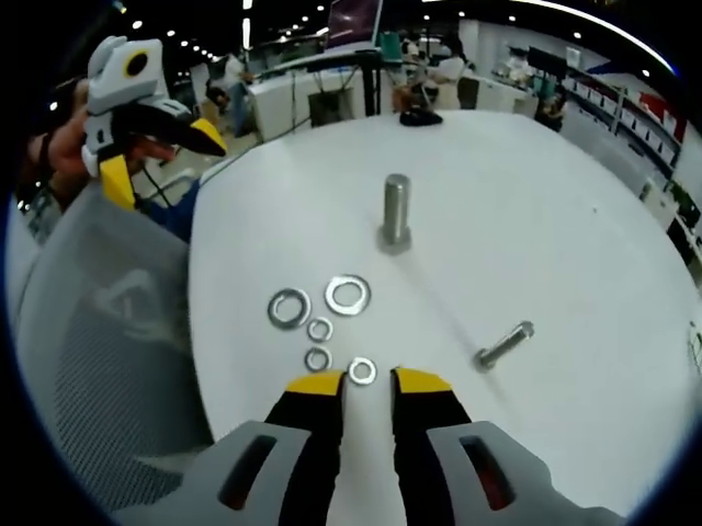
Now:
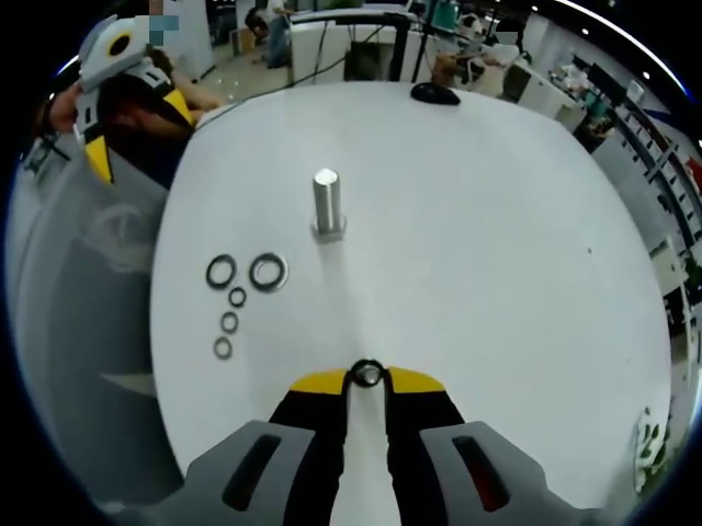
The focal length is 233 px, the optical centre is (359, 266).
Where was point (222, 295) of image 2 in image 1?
[297, 332]
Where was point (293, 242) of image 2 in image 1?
[362, 261]
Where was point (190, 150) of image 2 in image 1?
[201, 202]
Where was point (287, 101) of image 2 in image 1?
[288, 145]
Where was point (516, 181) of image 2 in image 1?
[516, 171]
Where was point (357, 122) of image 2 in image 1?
[367, 152]
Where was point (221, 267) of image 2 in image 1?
[286, 304]
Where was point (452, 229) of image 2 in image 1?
[492, 220]
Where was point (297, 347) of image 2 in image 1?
[410, 361]
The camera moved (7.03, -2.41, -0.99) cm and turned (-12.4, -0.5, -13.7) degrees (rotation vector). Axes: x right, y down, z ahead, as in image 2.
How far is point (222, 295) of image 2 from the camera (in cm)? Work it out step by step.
In image 1: (297, 332)
Lens distortion: too large to triangulate
Estimated depth: about 17.9 cm
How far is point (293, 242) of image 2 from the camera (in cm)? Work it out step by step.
In image 1: (362, 261)
Lens distortion: small
With the camera's turn undone = (362, 261) rotated by (12.4, 0.5, 13.7) degrees = (371, 211)
Shift in x = 371 - 293 = 78 px
Pixels from centre = 371 - 359 = 12 px
Depth = (focal length * move right - pixels from centre * move ahead) / shift = (233 * 7.03 - 12 * (-0.99)) / 78 = (1637.99 - (-11.88)) / 78 = 1649.87 / 78 = 21.2 cm
